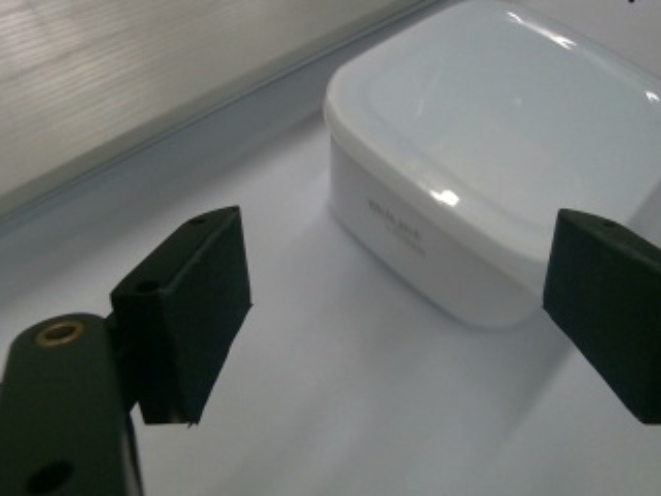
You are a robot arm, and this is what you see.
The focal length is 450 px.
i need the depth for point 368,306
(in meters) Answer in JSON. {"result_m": 0.184}
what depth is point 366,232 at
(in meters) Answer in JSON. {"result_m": 0.188}
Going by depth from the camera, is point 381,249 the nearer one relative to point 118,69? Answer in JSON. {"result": true}
